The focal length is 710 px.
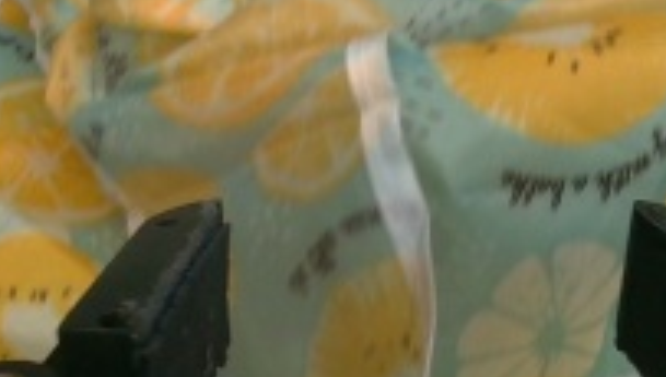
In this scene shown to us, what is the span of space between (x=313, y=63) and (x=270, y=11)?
1.00 inches

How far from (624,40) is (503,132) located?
30 millimetres

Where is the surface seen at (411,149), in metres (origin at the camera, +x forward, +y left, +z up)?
(0.119, -0.013, 0.007)

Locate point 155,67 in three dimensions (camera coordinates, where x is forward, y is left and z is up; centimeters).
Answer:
(15.0, 3.7, 2.5)

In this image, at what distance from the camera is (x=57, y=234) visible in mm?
162

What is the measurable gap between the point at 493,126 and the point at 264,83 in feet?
0.136

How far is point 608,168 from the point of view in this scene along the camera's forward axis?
0.414 feet

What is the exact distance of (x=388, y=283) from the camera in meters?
0.110

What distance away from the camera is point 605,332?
0.142m

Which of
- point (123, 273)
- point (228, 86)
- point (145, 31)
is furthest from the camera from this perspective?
point (145, 31)

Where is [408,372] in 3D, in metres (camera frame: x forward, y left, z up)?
(0.110, -0.012, -0.029)

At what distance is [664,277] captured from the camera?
0.088 m

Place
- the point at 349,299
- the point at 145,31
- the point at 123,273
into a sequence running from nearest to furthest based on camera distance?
the point at 123,273 → the point at 349,299 → the point at 145,31

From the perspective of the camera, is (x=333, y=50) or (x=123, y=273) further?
(x=333, y=50)

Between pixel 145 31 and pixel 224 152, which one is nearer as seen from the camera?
pixel 224 152

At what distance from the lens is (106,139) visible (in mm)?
150

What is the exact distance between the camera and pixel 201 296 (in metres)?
0.086

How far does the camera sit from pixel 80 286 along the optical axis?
0.493 ft

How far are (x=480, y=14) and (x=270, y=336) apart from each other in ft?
0.235

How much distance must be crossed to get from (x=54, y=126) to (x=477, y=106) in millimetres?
127

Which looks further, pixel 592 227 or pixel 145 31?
pixel 145 31

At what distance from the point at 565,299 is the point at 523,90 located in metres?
0.041

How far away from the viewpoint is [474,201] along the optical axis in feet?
0.398
